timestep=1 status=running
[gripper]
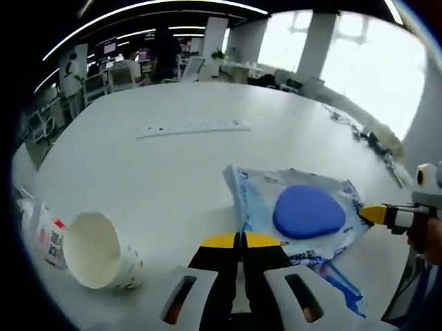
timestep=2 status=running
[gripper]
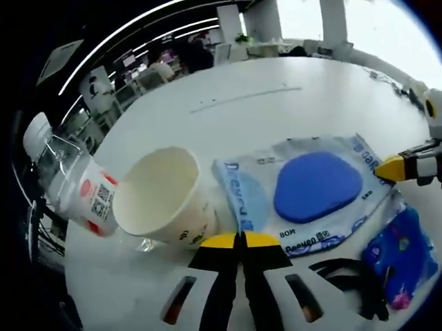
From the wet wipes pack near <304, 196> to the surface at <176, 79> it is 230.1 centimetres.
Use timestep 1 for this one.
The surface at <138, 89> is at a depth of 58.9 centimetres.
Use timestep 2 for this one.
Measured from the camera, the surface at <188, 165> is 9.4 centimetres away.
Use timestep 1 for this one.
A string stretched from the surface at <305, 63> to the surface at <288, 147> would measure 287.4 centimetres.
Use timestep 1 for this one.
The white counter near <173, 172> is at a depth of 23.0 centimetres.
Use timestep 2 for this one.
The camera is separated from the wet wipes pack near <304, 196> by 13.0 centimetres.
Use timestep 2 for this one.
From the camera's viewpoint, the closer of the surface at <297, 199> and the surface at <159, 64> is the surface at <297, 199>.
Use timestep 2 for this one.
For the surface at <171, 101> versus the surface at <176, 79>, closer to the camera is the surface at <171, 101>.
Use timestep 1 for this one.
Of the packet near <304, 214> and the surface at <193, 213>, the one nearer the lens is the packet near <304, 214>.
